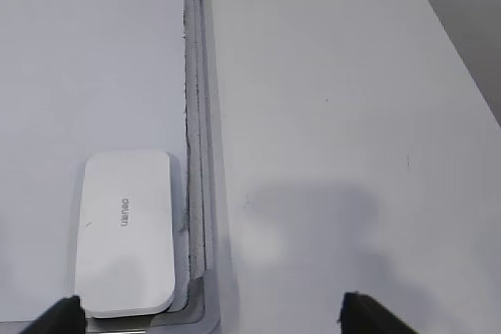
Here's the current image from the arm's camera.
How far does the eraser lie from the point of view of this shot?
32.7 cm
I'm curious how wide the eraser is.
6.1 cm
